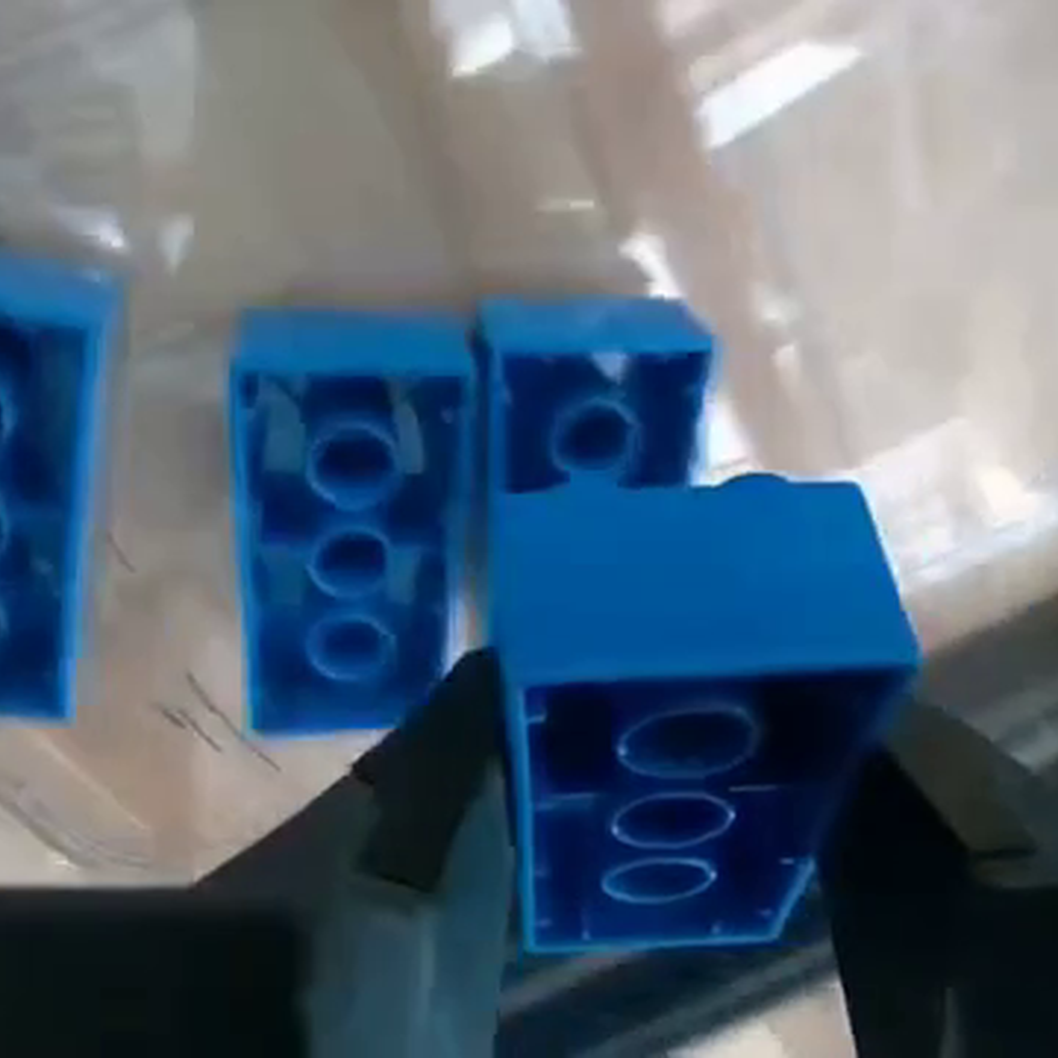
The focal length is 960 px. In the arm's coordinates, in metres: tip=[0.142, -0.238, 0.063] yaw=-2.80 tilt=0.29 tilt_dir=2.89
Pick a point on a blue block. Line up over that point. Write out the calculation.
Blue block: pixel (686, 706)
Spot straight below the gripper: (630, 692)
Offset right in the picture ≈ -0.005 m (measured in the arm's xy plane; from this camera angle, the point appears right of the landing spot)
Offset up in the picture ≈ 0.020 m
Picture right, in the arm's axes = (cos(yaw), sin(yaw)) = (cos(-2.80), sin(-2.80)) = (-0.942, -0.335)
Picture up, in the arm's axes = (-sin(yaw), cos(yaw)) = (0.335, -0.942)
Move = offset right × picture right + offset up × picture up = -0.005 × (-0.942, -0.335) + 0.020 × (0.335, -0.942) = (0.011, -0.017) m
Goal = tip + move = (0.142, -0.238) + (0.011, -0.017) = (0.153, -0.255) m
Distance to move = √(0.011² + (-0.017)²) = 0.02025 m
Lined up to begin with (within 0.02 m)? 0.02025 ≥ 0.02, so no
